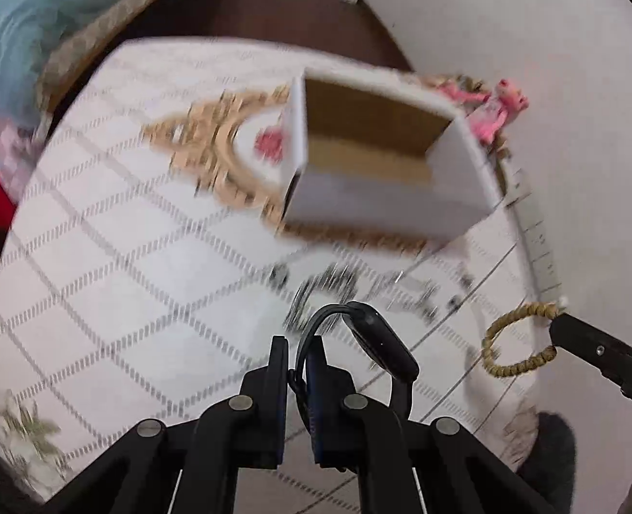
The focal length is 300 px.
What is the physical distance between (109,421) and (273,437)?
0.172 metres

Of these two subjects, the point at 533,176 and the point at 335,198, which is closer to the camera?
the point at 335,198

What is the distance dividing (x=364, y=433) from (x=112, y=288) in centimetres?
20.3

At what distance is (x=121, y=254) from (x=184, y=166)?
9.7 centimetres

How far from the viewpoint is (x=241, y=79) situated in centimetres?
30.7

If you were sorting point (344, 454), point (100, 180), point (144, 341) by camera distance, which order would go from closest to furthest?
point (344, 454) → point (144, 341) → point (100, 180)

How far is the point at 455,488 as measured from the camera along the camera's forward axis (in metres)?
0.041

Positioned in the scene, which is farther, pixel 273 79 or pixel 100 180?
pixel 273 79

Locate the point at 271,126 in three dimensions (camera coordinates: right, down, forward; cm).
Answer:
(-4.4, -13.6, 28.6)

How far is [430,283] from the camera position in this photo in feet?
0.871

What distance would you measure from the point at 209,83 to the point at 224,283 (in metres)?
0.245

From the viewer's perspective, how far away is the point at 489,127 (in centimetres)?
66.8

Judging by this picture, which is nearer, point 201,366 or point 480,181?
point 201,366

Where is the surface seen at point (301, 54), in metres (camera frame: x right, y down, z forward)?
(-0.016, -0.296, 0.363)

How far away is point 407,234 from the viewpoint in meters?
0.279

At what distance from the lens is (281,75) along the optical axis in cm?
32.8

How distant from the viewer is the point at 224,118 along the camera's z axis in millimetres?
274

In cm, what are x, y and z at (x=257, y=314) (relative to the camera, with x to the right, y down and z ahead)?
(-4.2, 4.1, 20.9)

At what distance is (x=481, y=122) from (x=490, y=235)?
0.611m

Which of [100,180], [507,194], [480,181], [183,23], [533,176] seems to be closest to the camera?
[100,180]

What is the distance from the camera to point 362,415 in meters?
0.067

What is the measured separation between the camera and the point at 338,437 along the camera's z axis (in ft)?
0.206

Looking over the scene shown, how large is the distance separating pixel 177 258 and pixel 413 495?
212 millimetres
